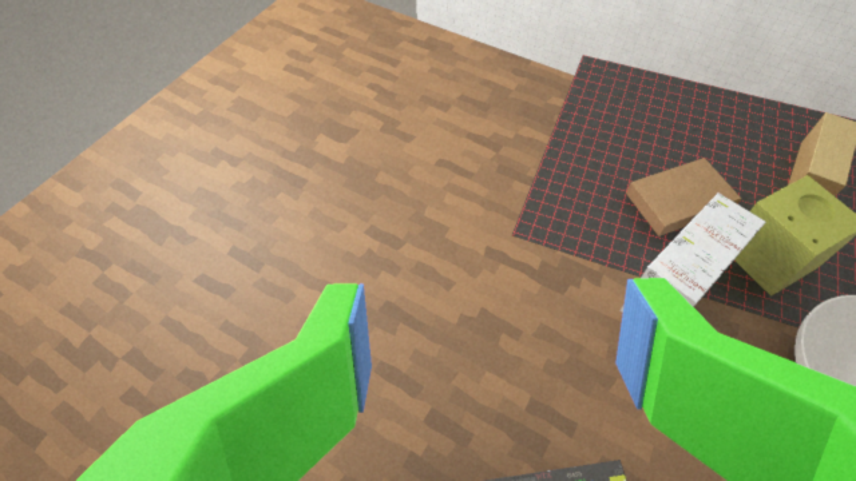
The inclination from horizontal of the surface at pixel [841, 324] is 40 deg.
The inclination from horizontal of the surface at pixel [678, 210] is 0 deg.
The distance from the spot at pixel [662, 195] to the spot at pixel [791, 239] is 12.9 cm.
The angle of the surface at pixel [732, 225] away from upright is 90 deg.
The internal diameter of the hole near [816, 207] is 3.2 cm.
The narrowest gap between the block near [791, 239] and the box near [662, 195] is 2.9 cm.
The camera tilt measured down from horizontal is 56 deg.
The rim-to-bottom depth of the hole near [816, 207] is 0.5 cm.
